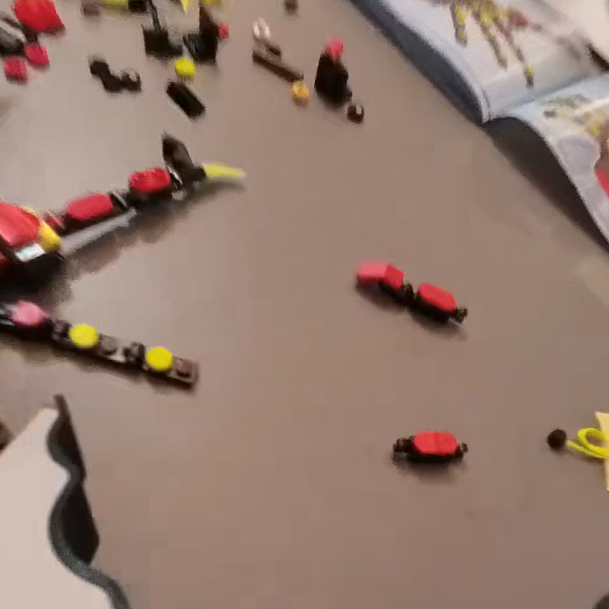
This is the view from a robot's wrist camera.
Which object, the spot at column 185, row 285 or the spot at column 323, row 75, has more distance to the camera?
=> The spot at column 323, row 75.
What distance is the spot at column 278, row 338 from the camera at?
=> 222 mm.
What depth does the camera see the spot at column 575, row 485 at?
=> 206 mm.
